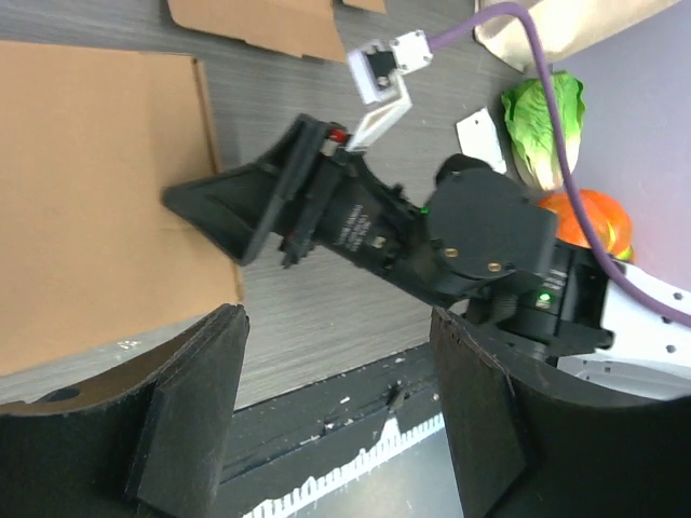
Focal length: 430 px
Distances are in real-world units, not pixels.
Any idea how far the spot at (x=89, y=160) is from the spot at (x=463, y=337)?
256 mm
Any idea how far the spot at (x=51, y=134) is from the spot at (x=337, y=309)?
304 mm
Any idea how far the spot at (x=375, y=227) is from the spot at (x=400, y=466)?
393 mm
